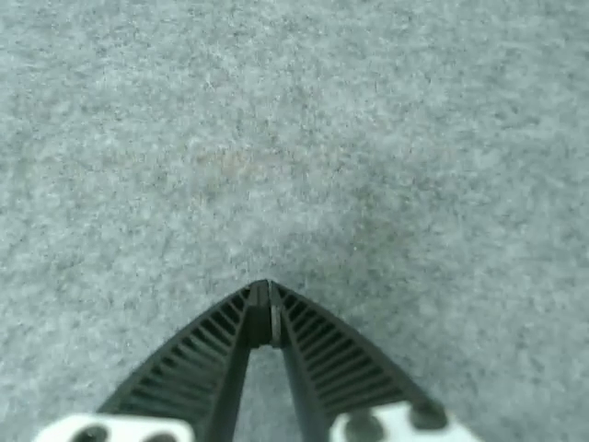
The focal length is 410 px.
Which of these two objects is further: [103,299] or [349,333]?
[103,299]

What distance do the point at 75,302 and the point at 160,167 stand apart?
0.066 meters

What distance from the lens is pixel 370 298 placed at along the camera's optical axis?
0.168 m

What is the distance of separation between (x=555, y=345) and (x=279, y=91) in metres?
0.165

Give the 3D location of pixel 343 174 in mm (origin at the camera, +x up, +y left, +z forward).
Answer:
(22, -23, 190)

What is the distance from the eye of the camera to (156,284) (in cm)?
16.5

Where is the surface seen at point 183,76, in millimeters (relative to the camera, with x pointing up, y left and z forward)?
(73, 55, 209)

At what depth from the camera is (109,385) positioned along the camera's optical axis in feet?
0.491

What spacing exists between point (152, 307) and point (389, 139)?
0.130 metres

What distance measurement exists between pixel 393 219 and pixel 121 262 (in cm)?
11.6

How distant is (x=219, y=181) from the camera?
0.185 metres

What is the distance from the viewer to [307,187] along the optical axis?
186mm

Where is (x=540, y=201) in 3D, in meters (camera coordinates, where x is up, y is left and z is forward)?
(0.010, -0.113, 0.191)

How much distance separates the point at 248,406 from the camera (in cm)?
14.9

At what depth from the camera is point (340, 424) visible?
2.93 inches

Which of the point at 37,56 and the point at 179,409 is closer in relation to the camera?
the point at 179,409

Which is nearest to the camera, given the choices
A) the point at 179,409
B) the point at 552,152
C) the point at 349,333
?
the point at 179,409

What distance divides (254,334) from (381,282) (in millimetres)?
69

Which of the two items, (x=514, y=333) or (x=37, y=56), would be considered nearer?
(x=514, y=333)

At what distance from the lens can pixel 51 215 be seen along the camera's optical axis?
17.4cm

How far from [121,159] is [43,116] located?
0.147ft

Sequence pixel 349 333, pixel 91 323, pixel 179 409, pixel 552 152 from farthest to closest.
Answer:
pixel 552 152
pixel 91 323
pixel 349 333
pixel 179 409

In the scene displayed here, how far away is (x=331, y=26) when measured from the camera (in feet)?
0.754
